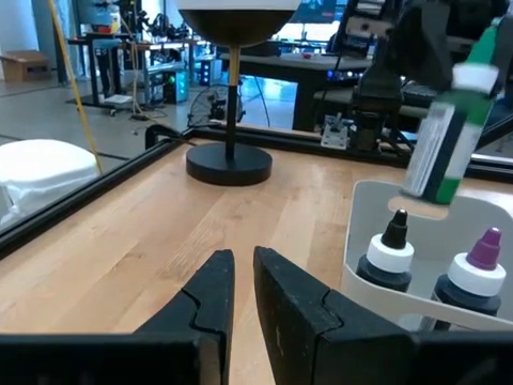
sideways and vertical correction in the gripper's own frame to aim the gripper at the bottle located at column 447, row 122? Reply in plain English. It's 15.3 centimetres to the right and 2.2 centimetres up.
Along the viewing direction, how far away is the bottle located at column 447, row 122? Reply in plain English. Its depth is about 23.6 centimetres.
